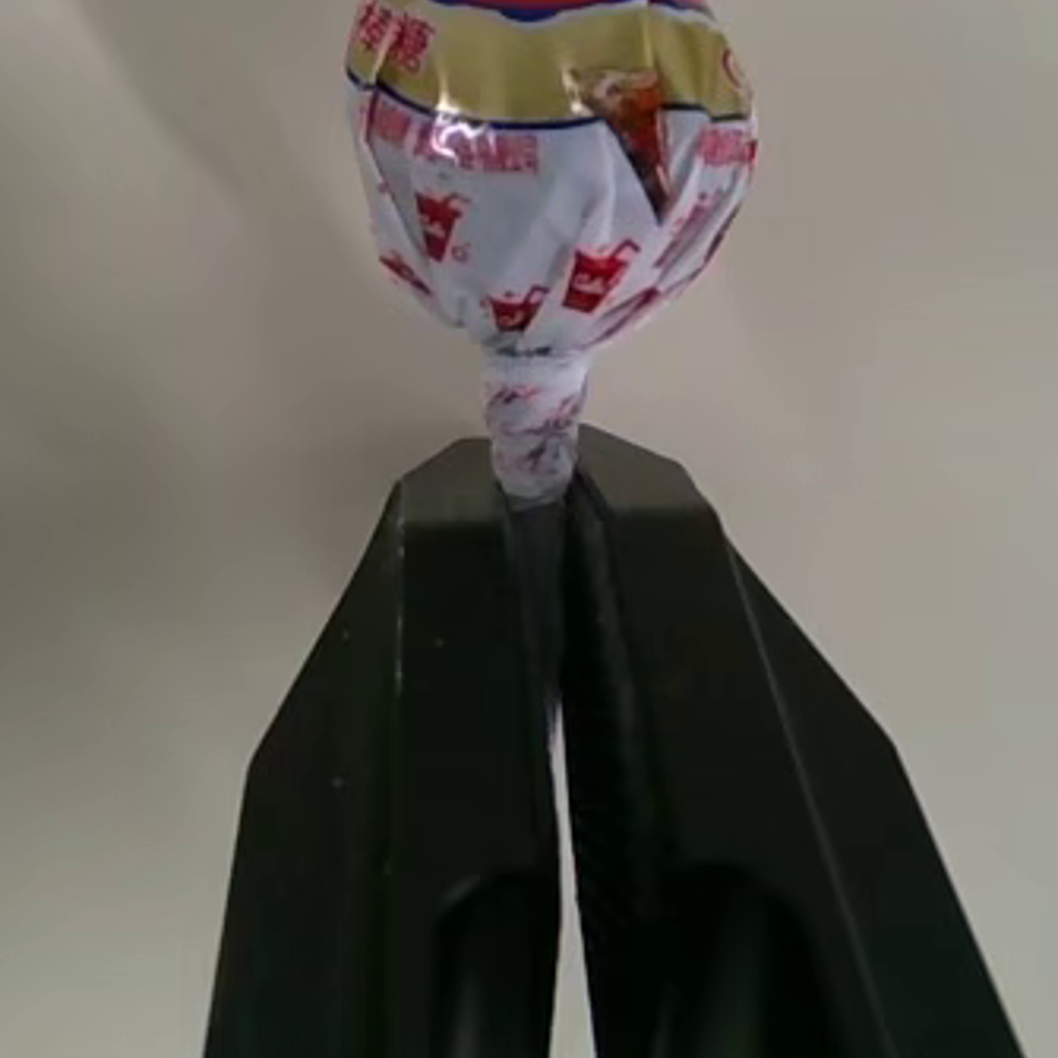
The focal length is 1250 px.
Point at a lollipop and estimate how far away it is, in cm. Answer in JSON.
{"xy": [554, 172], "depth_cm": 7.2}
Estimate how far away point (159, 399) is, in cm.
10.8
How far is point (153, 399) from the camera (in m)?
0.108
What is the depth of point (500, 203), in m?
0.074
